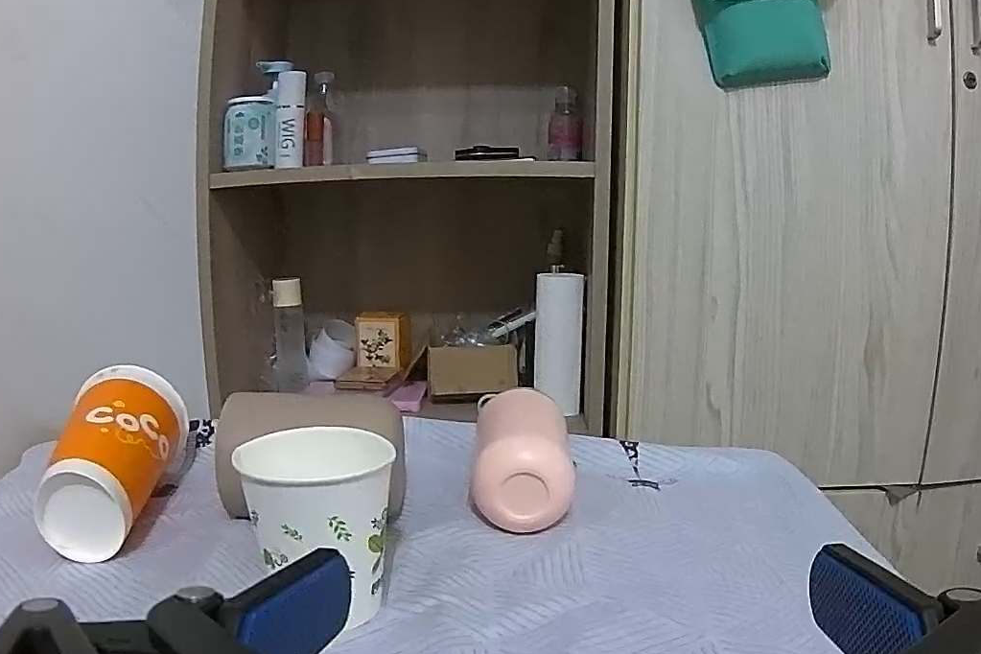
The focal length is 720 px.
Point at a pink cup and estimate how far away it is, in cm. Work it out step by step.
Position in the image: (525, 471)
Endpoints: (474, 460), (572, 460)
Size in the image = 572 - 474 = 98 px
Physical size ≈ 5.4 cm
Distance = focal length * physical size / size in the image = 720 * 5.4 / 98 = 39.7 cm
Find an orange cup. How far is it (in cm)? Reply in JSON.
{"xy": [125, 427], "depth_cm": 36.1}
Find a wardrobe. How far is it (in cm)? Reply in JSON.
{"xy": [828, 285], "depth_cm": 74.5}
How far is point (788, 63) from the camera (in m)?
0.661
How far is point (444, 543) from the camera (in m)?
0.377
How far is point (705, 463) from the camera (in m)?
0.510
